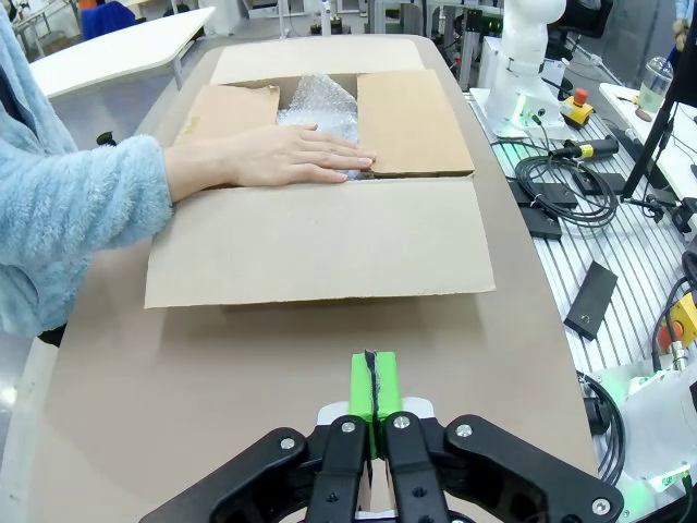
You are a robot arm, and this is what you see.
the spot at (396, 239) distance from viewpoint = 0.36 m.
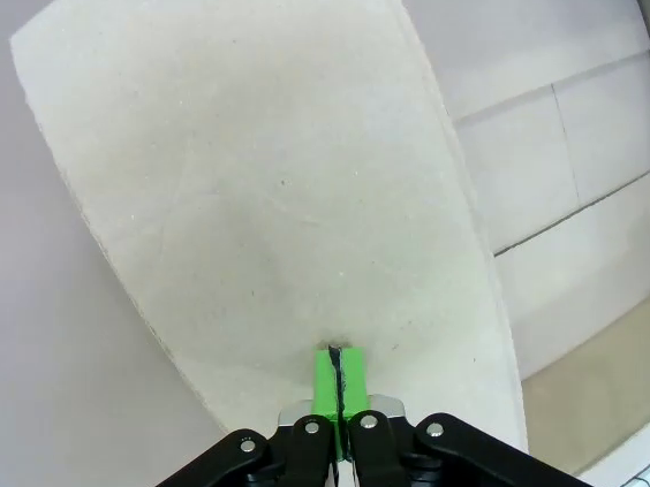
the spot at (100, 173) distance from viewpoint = 0.13 m.
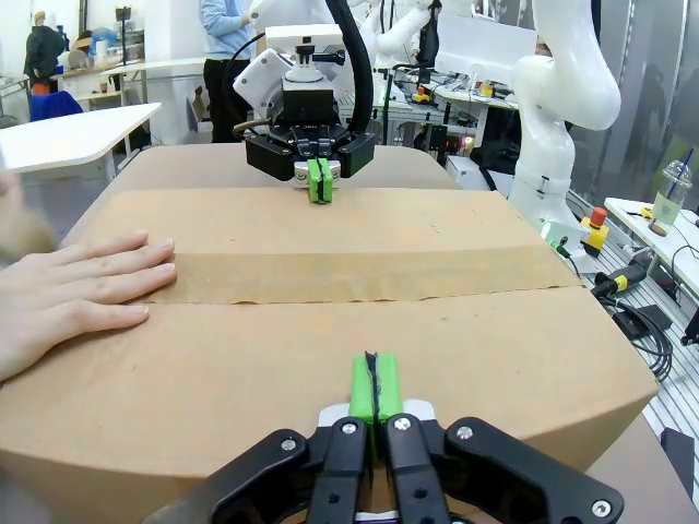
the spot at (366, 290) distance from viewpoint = 0.22 m.
